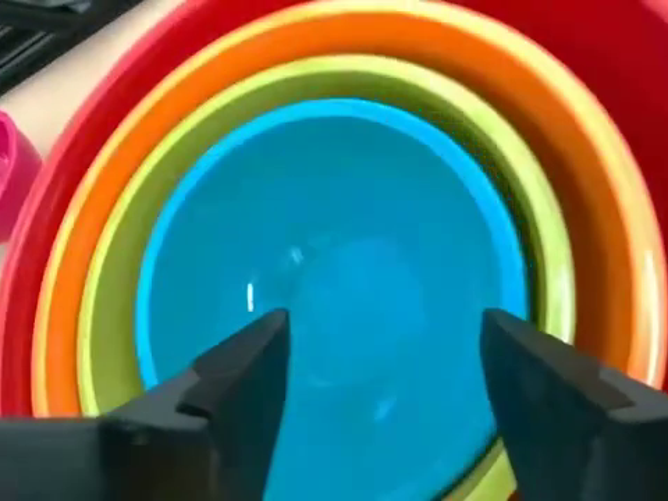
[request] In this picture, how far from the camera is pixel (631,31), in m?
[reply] 0.132 m
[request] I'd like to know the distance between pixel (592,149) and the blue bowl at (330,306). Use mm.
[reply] 131 mm
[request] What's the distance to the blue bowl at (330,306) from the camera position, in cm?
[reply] 22.1 cm
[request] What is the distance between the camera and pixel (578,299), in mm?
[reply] 131 mm
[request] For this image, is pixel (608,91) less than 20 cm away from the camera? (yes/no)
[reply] Yes
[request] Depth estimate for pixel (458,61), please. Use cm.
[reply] 16.5 cm
